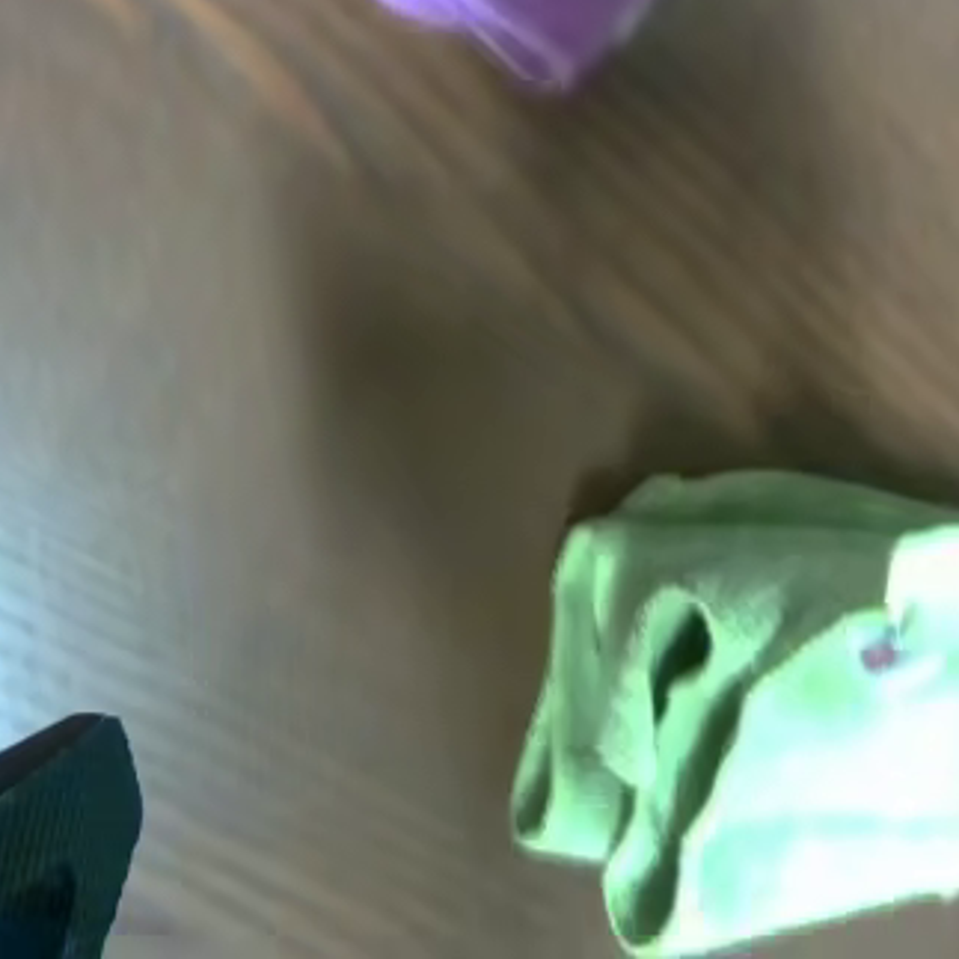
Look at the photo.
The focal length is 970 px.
Measured left/right from the fingertips, the cloth at column 776, row 734 sits 5 centimeters to the right.
In the gripper's forward direction, the gap from the tips to the cloth at column 776, row 734 measures 10 centimeters.
